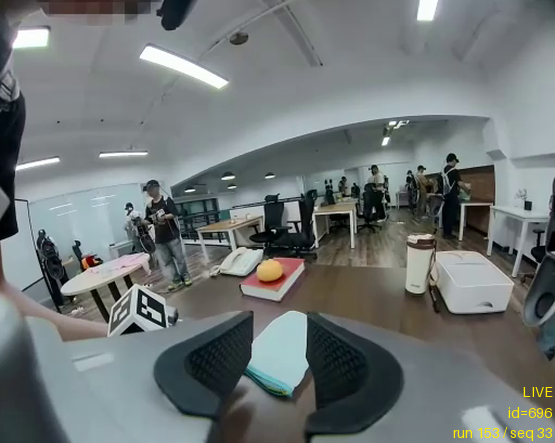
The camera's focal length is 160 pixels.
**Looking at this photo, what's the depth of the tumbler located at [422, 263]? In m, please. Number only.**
0.37

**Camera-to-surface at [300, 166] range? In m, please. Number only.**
5.61

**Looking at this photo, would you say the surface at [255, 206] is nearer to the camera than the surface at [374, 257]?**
no

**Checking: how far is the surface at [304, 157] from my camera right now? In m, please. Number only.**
5.55

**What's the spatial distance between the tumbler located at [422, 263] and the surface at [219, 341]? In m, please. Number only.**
0.54

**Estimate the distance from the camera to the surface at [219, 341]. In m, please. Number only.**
0.07

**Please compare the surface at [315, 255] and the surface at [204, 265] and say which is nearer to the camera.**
surface at [315, 255]

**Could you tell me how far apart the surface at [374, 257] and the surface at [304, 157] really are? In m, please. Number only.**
4.34

